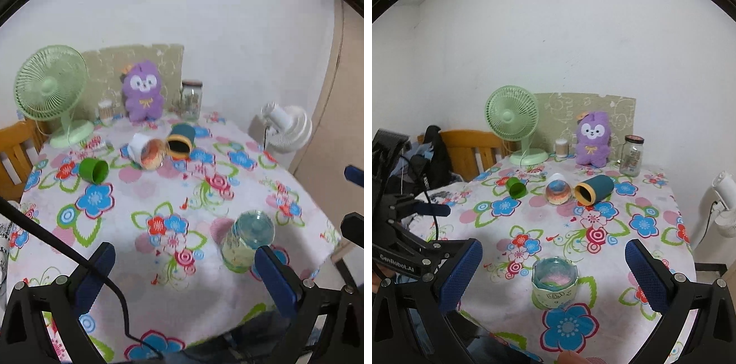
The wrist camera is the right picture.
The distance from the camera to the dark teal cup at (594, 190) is 16.9 in.
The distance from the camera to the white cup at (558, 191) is 20.3 in.
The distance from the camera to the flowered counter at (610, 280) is 10.1 in.
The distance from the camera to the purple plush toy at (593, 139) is 25.0 in.
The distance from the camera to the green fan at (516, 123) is 23.2 in.
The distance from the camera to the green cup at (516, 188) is 19.4 in.
